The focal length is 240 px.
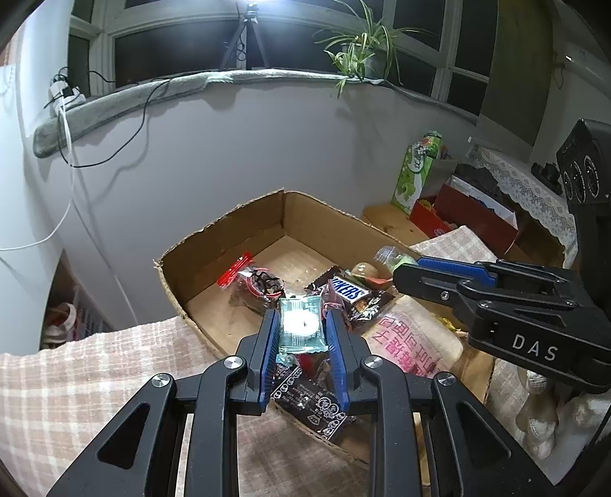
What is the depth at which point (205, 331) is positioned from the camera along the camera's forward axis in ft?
0.623

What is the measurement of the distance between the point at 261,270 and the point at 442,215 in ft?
2.362

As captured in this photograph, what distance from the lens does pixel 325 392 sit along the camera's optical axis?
0.128 metres

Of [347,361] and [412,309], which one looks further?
[412,309]

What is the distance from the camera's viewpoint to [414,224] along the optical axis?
2.648 ft

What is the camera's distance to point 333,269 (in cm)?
24.5

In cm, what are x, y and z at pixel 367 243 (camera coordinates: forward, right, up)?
(23.7, 6.2, 0.5)

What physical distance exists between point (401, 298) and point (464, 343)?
7.6cm

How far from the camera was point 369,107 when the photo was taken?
58.6 cm

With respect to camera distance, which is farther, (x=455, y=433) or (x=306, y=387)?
(x=306, y=387)

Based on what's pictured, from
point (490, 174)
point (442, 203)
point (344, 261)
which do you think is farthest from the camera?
point (490, 174)

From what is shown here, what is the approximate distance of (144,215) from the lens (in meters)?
0.488

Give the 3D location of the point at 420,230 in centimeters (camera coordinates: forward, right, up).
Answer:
(78.8, 40.7, 6.7)

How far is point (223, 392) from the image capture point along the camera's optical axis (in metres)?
0.061

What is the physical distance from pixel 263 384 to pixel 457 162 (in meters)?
0.988

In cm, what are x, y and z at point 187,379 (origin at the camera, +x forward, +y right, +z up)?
(7.0, -4.2, -4.7)

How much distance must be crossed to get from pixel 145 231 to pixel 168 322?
0.431 metres

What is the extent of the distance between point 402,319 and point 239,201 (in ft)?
1.723

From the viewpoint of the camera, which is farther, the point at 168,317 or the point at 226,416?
the point at 168,317

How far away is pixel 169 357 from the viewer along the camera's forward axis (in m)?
0.171

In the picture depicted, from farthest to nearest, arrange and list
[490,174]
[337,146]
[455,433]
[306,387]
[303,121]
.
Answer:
[490,174], [337,146], [303,121], [306,387], [455,433]

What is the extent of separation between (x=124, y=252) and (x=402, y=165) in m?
0.936

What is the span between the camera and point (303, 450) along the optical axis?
0.430 ft
